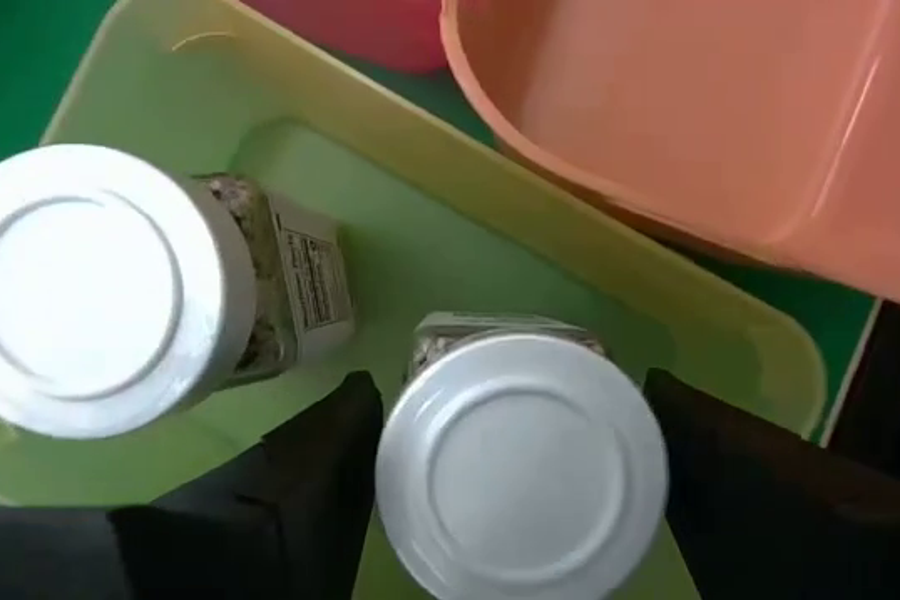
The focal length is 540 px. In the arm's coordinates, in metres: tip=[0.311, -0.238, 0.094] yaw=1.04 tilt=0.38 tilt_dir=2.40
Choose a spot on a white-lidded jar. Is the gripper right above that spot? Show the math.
White-lidded jar: at (521, 473)
Where the gripper would land: (508, 400)
Offset right in the image ≈ -0.003 m
Offset up in the image ≈ -0.005 m
Image right, in the arm's axes = (cos(yaw), sin(yaw)) = (cos(1.04), sin(1.04)) = (0.506, 0.862)
Image up, in the arm's axes = (-sin(yaw), cos(yaw)) = (-0.862, 0.506)
Move = offset right × image right + offset up × image up = -0.003 × (0.506, 0.862) + (-0.005) × (-0.862, 0.506) = (0.003, -0.005) m
New position = tip + move = (0.311, -0.238) + (0.003, -0.005) = (0.314, -0.243) m
Length of the move = √(0.003² + (-0.005)²) = 0.006 m
Lined up (within 0.02 m)? 0.006 < 0.02, so yes
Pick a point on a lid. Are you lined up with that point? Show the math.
Lid: at (395, 420)
Where the gripper would land: (508, 400)
Offset right in the image ≈ -0.021 m
Offset up in the image ≈ 0.003 m
Image right, in the arm's axes = (cos(yaw), sin(yaw)) = (cos(1.04), sin(1.04)) = (0.506, 0.862)
Image up, in the arm's axes = (-sin(yaw), cos(yaw)) = (-0.862, 0.506)
Move = offset right × image right + offset up × image up = -0.021 × (0.506, 0.862) + 0.003 × (-0.862, 0.506) = (-0.013, -0.017) m
New position = tip + move = (0.311, -0.238) + (-0.013, -0.017) = (0.298, -0.255) m
Length of the move = √((-0.013)² + (-0.017)²) = 0.021 m
Lined up (within 0.02 m)? 0.021 ≥ 0.02, so no
